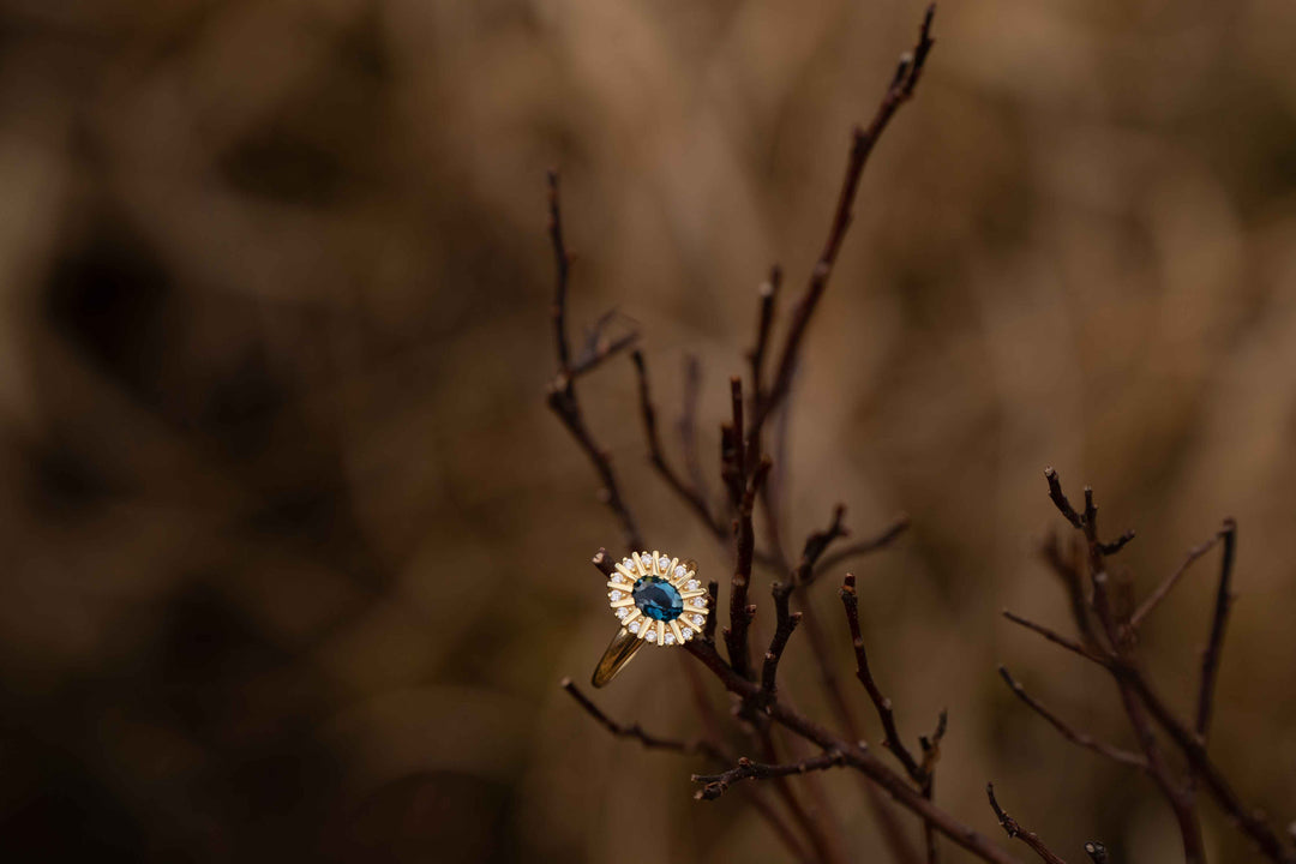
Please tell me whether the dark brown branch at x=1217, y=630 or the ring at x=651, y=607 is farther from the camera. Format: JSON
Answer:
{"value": "dark brown branch"}
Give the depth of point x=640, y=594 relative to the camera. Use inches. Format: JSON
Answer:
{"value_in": 6.8}
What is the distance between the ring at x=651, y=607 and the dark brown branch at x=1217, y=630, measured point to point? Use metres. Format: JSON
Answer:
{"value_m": 0.098}
